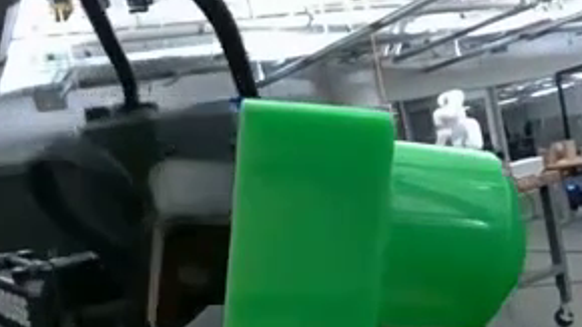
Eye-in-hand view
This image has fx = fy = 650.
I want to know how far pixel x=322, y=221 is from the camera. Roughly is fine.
Its depth is about 8 centimeters.
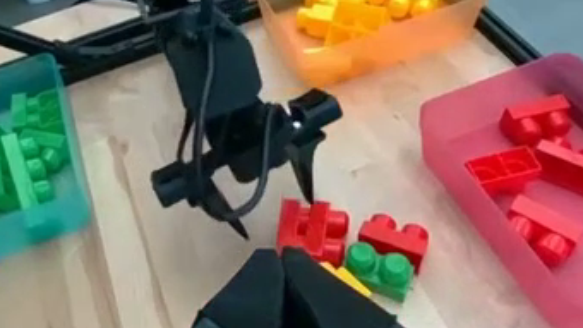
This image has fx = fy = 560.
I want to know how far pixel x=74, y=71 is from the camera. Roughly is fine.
Its depth is about 75 centimeters.
